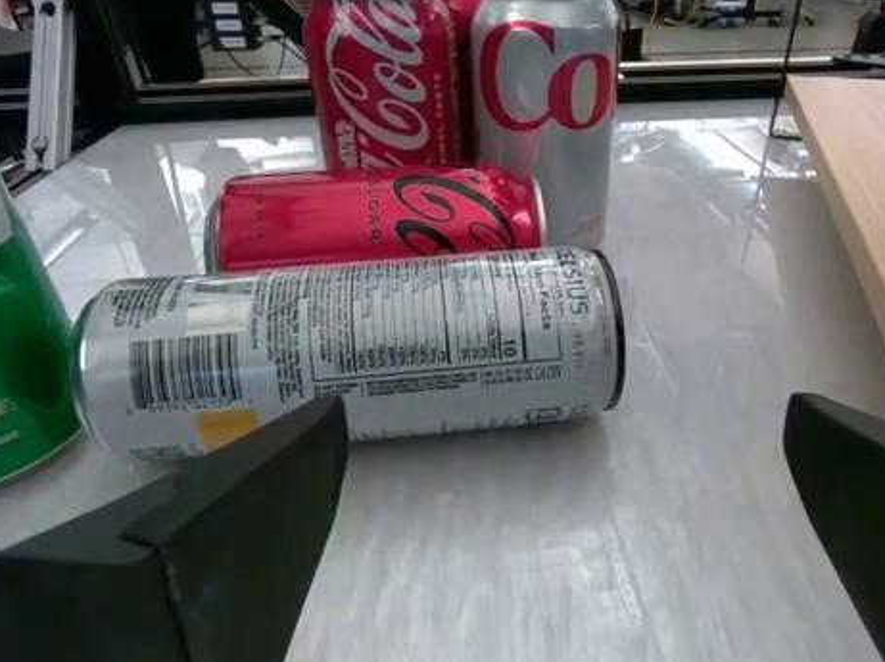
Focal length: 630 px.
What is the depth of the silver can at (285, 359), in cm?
17.6
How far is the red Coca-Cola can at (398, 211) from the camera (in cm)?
22.8
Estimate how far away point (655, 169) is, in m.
0.428
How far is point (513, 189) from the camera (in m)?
0.237
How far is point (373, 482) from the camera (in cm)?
19.7
